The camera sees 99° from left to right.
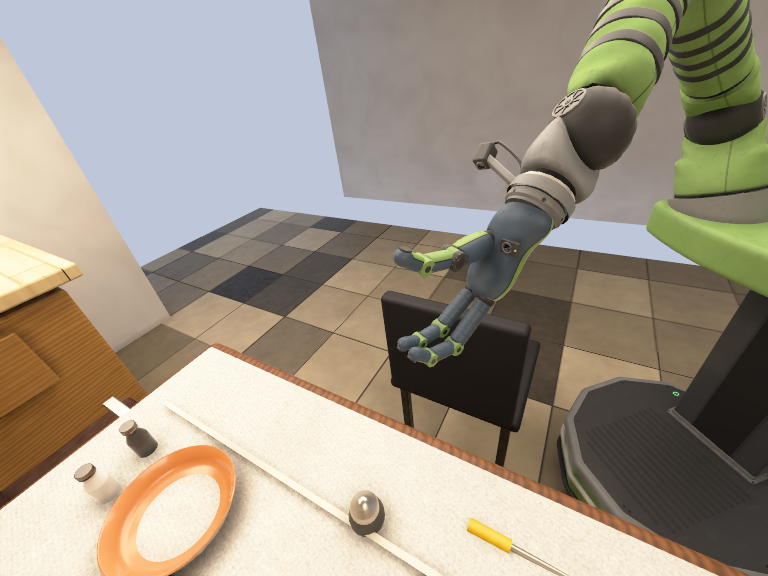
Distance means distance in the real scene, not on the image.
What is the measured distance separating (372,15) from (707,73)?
127.27 inches

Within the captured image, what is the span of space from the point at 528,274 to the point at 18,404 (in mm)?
2613

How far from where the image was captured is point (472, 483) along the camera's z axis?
0.537m

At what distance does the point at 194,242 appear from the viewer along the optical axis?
3528mm

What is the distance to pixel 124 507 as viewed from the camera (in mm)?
546

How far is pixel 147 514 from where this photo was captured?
55.1 centimetres

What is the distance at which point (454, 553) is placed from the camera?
1.525ft

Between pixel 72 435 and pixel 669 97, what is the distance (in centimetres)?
382.4

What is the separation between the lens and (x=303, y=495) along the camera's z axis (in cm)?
54.3

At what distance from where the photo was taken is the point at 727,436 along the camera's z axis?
99.7cm

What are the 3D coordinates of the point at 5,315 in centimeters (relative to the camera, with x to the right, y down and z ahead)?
(-115.6, 8.4, 101.2)

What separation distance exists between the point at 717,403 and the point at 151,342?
111.22 inches

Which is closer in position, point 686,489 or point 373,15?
point 686,489

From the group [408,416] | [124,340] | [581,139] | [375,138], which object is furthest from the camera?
[375,138]

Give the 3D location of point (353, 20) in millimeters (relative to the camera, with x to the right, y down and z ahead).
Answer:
(-282, -2470, 3060)

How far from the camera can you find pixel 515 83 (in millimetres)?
2714

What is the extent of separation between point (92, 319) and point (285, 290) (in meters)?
1.161

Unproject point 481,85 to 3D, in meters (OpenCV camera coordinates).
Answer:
(0.835, -1.735, 2.839)

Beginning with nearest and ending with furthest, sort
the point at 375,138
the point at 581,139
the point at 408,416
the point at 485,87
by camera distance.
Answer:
the point at 581,139 → the point at 408,416 → the point at 485,87 → the point at 375,138

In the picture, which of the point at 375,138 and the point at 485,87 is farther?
the point at 375,138

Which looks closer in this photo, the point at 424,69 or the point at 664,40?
the point at 664,40

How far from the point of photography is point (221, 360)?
83.6 centimetres

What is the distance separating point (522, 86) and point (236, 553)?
3.294 metres
